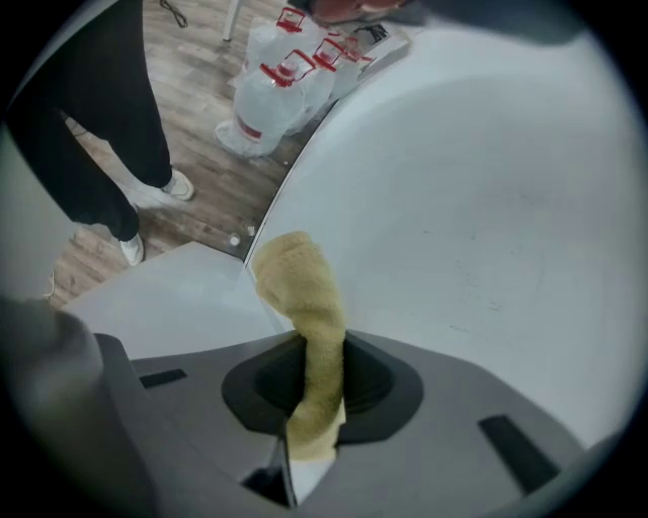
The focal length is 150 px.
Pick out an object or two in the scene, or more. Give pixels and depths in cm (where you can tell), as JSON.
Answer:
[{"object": "yellow cloth", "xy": [303, 293], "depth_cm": 9.8}, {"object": "water dispenser", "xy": [467, 202]}]

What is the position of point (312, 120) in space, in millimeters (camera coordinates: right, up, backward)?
(-89, 938, -833)

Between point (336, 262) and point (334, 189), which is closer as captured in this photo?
point (336, 262)

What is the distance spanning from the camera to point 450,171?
5.18 inches

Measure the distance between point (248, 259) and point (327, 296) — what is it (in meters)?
0.730

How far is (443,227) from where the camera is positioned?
0.125m

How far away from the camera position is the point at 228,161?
641 millimetres

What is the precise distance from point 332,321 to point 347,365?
0.110ft

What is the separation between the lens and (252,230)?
0.784m

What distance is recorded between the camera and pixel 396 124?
0.768 feet

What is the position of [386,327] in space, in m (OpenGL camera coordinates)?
(0.060, -0.069, -0.137)

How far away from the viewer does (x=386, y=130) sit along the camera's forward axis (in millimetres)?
252

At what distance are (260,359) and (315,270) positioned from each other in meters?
0.061

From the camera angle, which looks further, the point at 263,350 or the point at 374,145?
the point at 374,145

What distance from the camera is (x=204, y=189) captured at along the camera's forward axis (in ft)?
1.987

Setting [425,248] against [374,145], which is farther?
[374,145]

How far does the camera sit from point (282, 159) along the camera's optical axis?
79.9 centimetres

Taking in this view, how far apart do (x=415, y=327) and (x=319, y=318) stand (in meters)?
0.089
